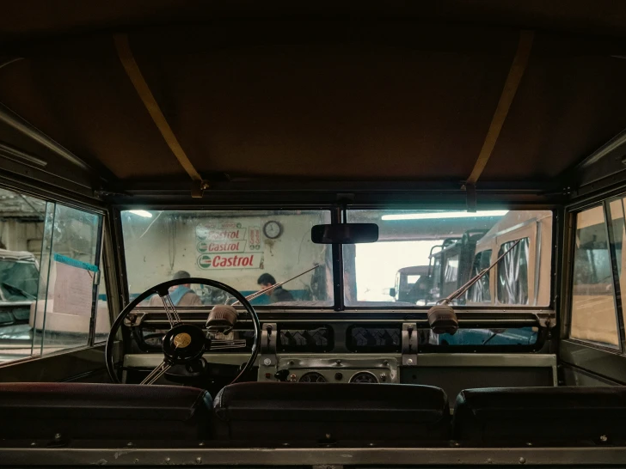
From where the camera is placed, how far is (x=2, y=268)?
3.18m

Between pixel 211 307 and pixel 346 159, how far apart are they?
4.68 feet

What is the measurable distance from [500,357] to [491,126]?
63.3 inches

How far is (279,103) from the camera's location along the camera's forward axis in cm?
238

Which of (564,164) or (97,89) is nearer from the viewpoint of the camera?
(97,89)

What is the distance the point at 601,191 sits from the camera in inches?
116

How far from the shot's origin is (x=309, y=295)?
3.54 m

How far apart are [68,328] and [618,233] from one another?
333 centimetres

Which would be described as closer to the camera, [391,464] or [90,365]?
[391,464]

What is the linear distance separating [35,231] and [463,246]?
2625 mm

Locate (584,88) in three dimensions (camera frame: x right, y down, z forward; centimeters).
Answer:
(117, -63, 222)

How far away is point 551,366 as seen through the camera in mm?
3383

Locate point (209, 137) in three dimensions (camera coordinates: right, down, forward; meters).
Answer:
(-0.55, -0.51, 2.74)

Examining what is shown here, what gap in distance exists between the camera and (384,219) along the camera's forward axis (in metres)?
3.46

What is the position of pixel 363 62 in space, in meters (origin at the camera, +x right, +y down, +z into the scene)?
(0.20, -0.69, 2.07)

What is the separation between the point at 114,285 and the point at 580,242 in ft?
10.3

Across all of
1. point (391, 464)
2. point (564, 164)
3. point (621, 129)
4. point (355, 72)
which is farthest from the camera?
point (564, 164)

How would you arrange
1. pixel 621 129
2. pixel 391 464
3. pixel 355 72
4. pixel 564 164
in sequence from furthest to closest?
pixel 564 164, pixel 621 129, pixel 355 72, pixel 391 464

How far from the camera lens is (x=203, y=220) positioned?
3546 mm

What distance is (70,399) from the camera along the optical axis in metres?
1.71

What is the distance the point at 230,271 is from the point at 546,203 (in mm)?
2148

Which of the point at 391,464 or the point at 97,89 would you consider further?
the point at 97,89

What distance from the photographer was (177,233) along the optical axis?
11.8 feet
